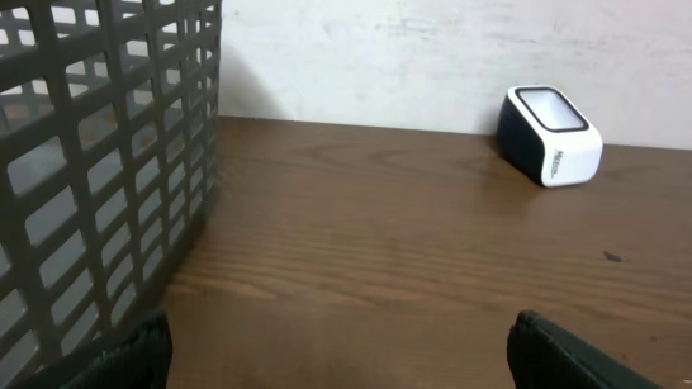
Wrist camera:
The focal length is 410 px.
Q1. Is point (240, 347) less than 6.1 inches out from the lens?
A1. no

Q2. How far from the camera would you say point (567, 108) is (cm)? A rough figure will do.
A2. 51 centimetres

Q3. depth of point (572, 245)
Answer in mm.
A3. 409 millimetres

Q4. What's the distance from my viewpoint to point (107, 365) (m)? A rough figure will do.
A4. 0.07 metres

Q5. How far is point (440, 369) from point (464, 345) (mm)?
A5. 29 millimetres

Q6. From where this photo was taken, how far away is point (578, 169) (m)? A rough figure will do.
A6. 0.50 metres

